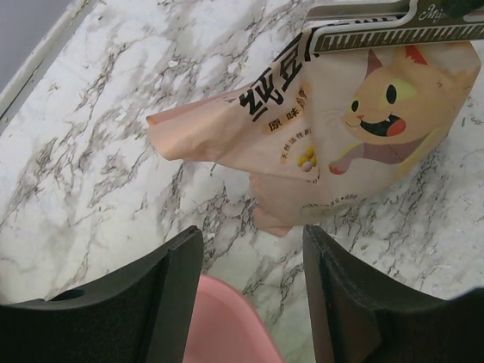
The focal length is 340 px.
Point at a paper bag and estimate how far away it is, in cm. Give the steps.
Position in the image: (329, 126)
Endpoints: (238, 168), (467, 42)
Apparent size = √((467 - 238)² + (168 - 42)²) = 261 px
Real size ≈ 17.7 cm
Depth = focal length · real size / apparent size = 340 · 17.7 / 261 = 23.1 cm
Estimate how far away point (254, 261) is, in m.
0.343
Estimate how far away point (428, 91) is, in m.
0.230
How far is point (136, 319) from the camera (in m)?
0.073
